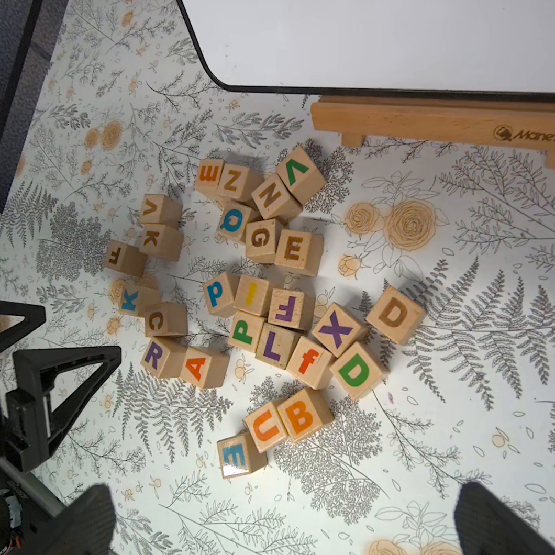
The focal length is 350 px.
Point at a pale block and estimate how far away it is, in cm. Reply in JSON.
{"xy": [357, 370], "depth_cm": 25.8}
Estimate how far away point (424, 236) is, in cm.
28.0
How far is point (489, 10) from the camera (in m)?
0.194
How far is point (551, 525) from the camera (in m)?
0.222
